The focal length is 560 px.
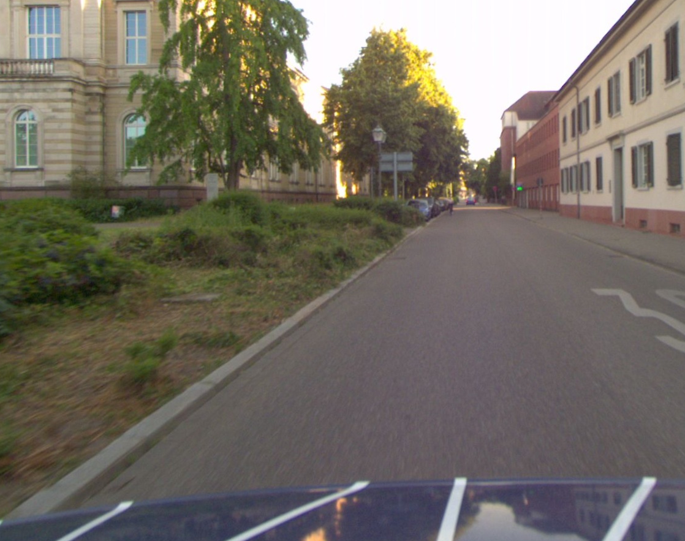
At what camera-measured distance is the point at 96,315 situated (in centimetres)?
766

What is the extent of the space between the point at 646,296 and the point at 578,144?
993 inches

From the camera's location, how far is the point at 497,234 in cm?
2206

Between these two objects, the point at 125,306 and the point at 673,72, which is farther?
the point at 673,72

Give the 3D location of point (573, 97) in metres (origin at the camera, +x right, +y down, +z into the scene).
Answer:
(14.34, -10.56, 31.33)

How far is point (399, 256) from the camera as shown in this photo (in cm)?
1610

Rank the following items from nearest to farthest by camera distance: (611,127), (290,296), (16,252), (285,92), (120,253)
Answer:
(16,252) → (290,296) → (120,253) → (611,127) → (285,92)

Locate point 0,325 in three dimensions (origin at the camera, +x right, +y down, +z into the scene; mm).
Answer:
(-2870, 424, 5771)

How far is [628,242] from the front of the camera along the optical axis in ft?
53.2

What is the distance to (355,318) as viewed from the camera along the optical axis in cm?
808

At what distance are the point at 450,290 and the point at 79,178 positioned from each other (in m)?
29.0

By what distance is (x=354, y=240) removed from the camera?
50.7 feet

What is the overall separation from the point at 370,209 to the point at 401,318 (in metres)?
14.1

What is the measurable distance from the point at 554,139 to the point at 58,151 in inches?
1450

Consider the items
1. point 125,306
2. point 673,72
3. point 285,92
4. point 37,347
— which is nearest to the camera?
point 37,347

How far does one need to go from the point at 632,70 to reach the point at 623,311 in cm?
1635

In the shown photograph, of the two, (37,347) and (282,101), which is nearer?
(37,347)

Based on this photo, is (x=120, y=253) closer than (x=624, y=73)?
Yes

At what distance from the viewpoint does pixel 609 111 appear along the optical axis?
2321cm

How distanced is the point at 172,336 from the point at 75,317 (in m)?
1.35

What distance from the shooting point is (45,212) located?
35.3 feet

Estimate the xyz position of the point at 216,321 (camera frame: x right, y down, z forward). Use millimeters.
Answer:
(-1417, 583, 7487)

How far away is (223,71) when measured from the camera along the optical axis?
31.2 metres
